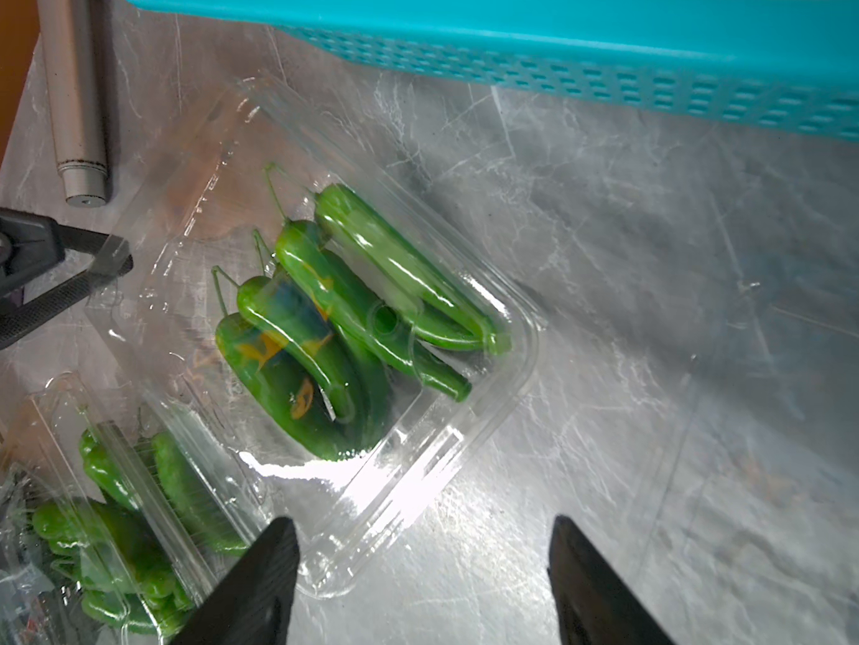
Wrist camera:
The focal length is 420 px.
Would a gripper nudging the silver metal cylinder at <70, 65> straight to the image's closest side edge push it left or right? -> left
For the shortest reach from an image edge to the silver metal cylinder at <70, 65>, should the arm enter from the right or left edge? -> left
